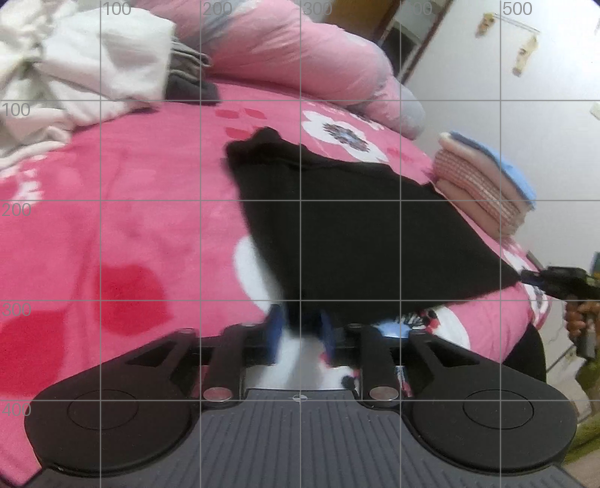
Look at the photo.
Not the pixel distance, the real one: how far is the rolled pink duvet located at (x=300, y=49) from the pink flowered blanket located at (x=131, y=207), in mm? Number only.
607
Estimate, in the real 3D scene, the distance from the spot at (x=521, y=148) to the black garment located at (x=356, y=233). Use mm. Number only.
1665
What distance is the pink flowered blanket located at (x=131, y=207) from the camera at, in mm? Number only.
171
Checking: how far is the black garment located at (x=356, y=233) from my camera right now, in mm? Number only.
251
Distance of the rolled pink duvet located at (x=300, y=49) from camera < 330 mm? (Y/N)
N
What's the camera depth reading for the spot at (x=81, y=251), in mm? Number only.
127
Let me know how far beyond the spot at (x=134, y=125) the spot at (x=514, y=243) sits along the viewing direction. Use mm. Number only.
424
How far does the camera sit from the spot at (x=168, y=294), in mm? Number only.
140
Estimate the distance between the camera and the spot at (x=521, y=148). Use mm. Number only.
1196
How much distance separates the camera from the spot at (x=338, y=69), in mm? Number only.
672
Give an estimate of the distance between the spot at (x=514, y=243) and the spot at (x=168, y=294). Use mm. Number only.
915
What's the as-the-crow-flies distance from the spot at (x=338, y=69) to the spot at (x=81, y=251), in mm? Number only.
775
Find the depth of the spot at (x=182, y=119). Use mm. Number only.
328
